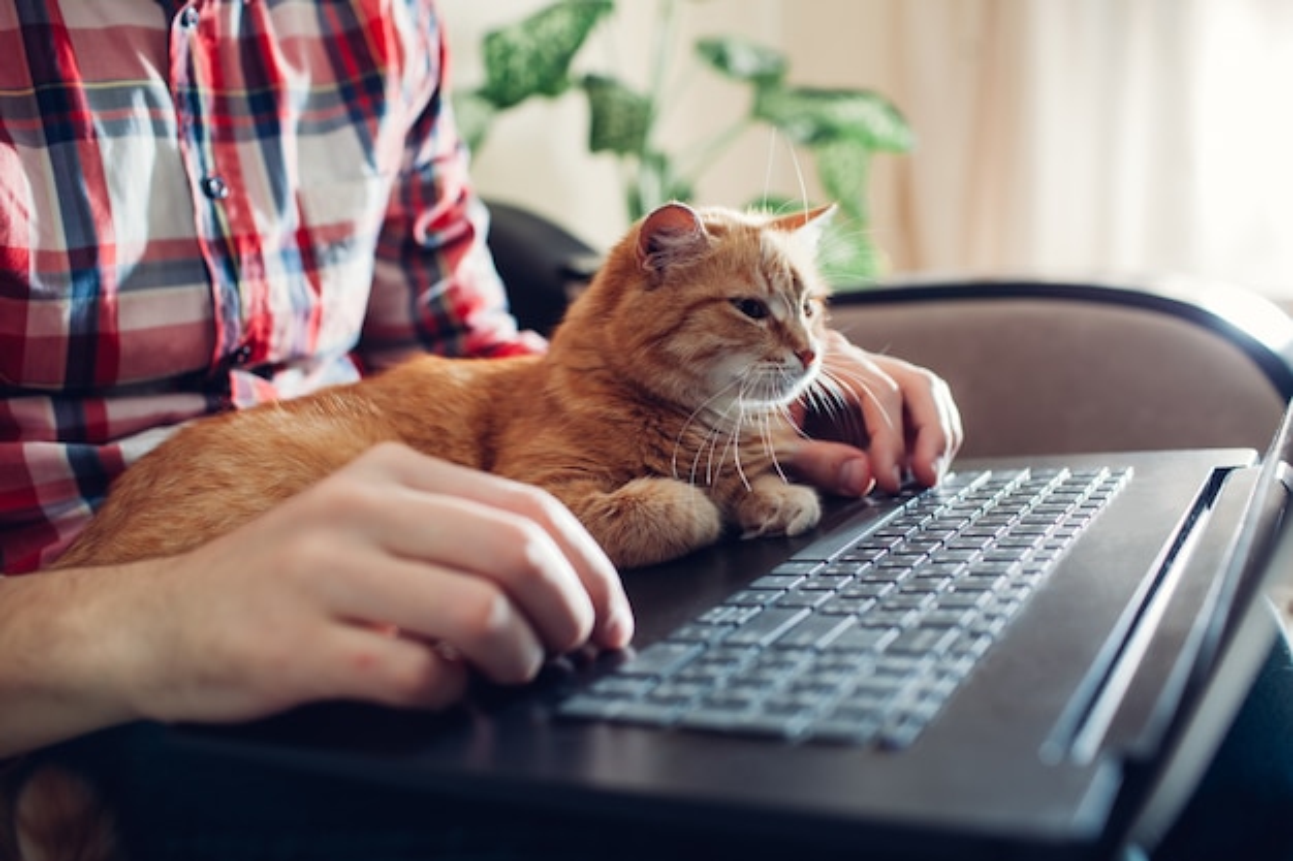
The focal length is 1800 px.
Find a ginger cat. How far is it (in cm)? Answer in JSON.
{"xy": [560, 413], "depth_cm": 88.3}
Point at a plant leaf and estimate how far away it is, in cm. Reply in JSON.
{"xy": [835, 116], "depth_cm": 154.1}
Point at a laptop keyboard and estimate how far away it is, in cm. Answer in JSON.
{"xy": [860, 618], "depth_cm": 63.5}
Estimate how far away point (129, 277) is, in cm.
86.3
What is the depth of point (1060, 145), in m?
1.716
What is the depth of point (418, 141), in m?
1.050
